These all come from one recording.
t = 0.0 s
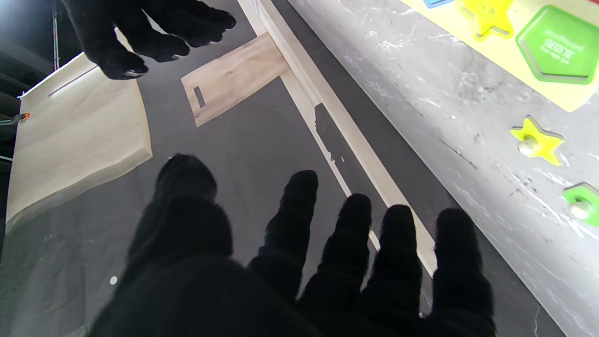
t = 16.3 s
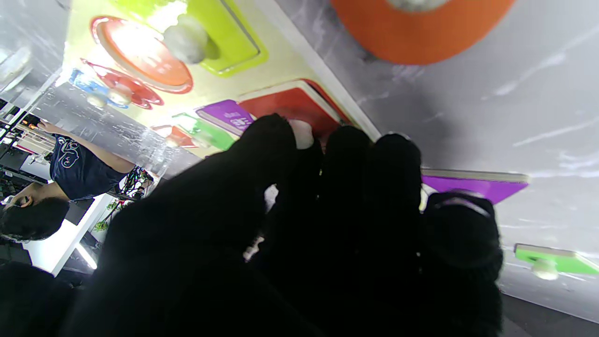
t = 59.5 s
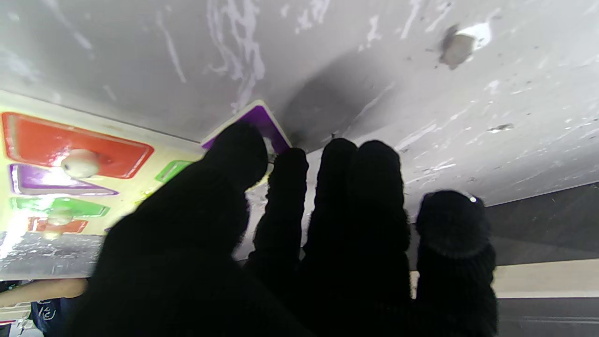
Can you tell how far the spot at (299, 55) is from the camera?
around 8.4 centimeters
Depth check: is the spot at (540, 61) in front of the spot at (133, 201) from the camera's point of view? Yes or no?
yes
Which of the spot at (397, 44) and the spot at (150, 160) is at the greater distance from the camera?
the spot at (150, 160)
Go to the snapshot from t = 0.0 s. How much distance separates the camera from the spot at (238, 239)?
around 59.7 centimeters
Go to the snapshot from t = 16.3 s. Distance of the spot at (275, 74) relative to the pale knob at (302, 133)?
around 2.9 centimeters
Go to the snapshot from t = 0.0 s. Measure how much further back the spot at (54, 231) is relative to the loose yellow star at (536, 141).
around 53.1 centimeters
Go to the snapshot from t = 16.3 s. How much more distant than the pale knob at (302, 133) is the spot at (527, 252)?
around 4.4 centimeters
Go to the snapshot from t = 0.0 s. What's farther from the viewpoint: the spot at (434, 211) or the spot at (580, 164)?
the spot at (434, 211)
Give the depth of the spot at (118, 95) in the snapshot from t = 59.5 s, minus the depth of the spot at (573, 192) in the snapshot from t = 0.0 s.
-10.5 centimeters
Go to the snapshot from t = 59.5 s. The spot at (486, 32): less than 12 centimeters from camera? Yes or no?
yes
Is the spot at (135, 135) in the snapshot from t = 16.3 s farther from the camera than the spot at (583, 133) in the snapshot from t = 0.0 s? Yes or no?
yes
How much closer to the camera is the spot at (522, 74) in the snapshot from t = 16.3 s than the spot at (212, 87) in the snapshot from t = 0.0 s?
69.5 centimeters
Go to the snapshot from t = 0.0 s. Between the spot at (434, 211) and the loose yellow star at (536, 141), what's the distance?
around 30.4 centimeters
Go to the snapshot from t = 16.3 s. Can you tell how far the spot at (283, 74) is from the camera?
around 9.2 centimeters
